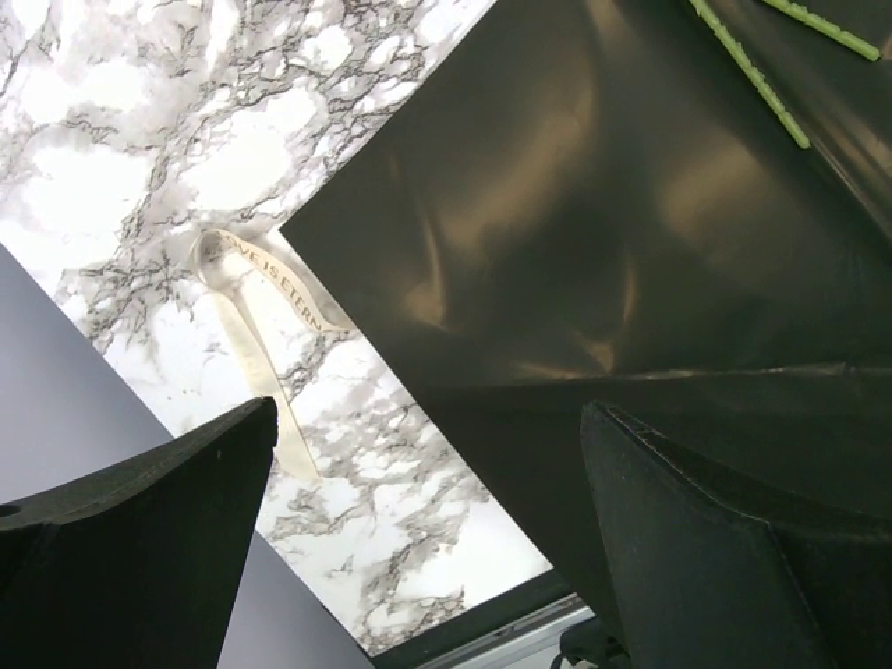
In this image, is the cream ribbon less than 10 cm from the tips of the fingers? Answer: no
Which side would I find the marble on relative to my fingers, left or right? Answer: left
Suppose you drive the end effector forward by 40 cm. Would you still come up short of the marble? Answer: no
